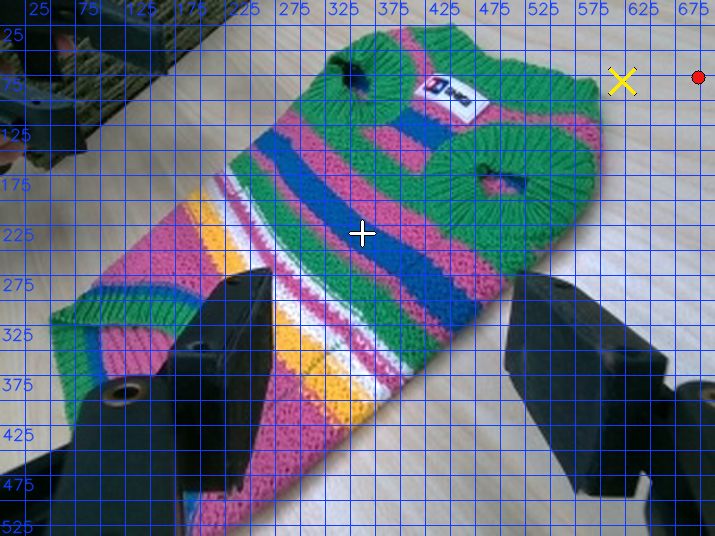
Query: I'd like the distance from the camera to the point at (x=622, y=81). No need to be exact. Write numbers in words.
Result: two hundred five millimetres
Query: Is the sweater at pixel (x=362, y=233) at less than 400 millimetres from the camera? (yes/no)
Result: yes
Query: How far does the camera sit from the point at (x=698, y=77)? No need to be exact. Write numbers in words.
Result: one hundred ninety-three millimetres
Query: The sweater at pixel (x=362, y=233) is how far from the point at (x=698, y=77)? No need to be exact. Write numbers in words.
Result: one hundred forty-five millimetres
